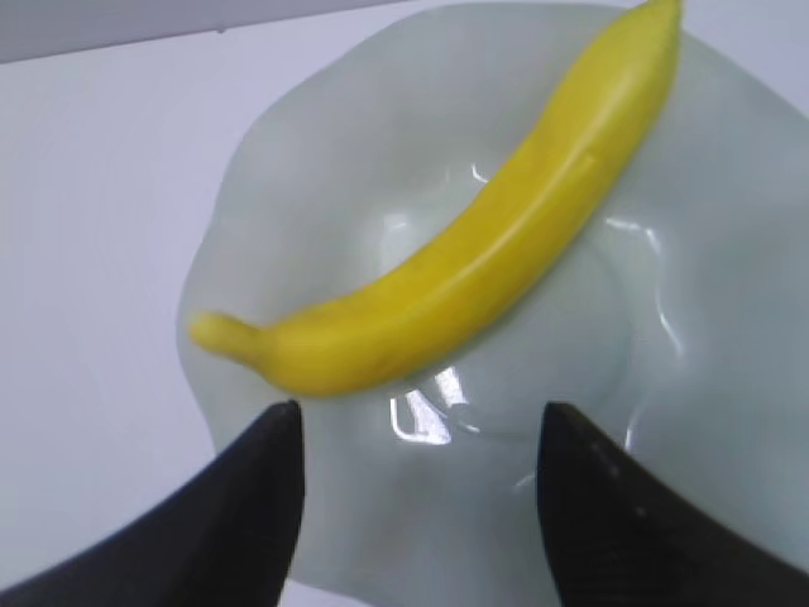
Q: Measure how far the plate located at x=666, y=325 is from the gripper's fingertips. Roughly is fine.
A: 0.15 m
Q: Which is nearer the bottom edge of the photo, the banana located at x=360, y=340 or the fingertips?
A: the fingertips
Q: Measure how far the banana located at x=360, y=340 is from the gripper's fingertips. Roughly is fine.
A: 0.10 m
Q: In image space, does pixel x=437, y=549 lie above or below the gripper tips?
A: below
